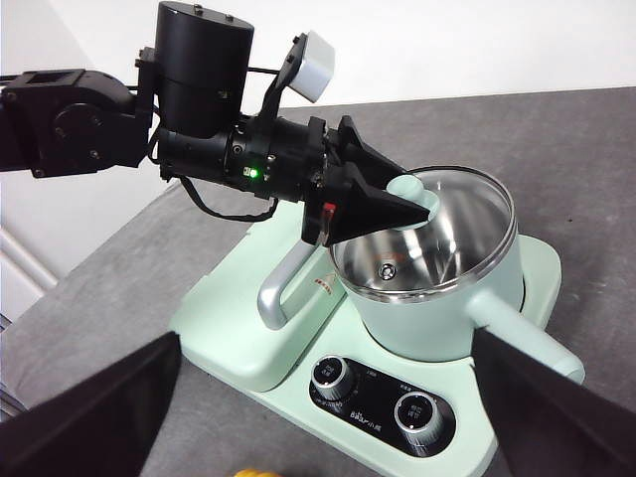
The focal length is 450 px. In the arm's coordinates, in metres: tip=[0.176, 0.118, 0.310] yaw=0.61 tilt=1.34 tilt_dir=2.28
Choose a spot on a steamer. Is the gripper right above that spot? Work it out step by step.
Steamer: at (427, 318)
Going straight down, the gripper lands: below the image
Offset right in the image: about 0.013 m
Offset up in the image: about 0.158 m
Image right, in the arm's axes = (cos(yaw), sin(yaw)) = (cos(0.61), sin(0.61)) = (0.820, 0.573)
Image up, in the arm's axes = (-sin(yaw), cos(yaw)) = (-0.573, 0.820)
Move = offset right * image right + offset up * image up = 0.013 * (0.820, 0.573) + 0.158 * (-0.573, 0.820) = (-0.080, 0.137) m
Target = tip + move = (0.176, 0.118) + (-0.080, 0.137) = (0.096, 0.255) m
Distance to move = sqrt((-0.080)^2 + 0.137^2) = 0.159 m
Lined up (within 0.02 m)? 0.159 >= 0.02, so no
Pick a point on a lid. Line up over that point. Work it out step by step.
Lid: at (467, 213)
Going straight down, the gripper lands: below the image
Offset right in the image: about 0.069 m
Offset up in the image: about 0.244 m
Image right, in the arm's axes = (cos(yaw), sin(yaw)) = (cos(0.61), sin(0.61)) = (0.820, 0.573)
Image up, in the arm's axes = (-sin(yaw), cos(yaw)) = (-0.573, 0.820)
Move = offset right * image right + offset up * image up = 0.069 * (0.820, 0.573) + 0.244 * (-0.573, 0.820) = (-0.083, 0.240) m
Target = tip + move = (0.176, 0.118) + (-0.083, 0.240) = (0.093, 0.358) m
Distance to move = sqrt((-0.083)^2 + 0.240^2) = 0.254 m
Lined up before the move (within 0.02 m)? 0.254 >= 0.02, so no
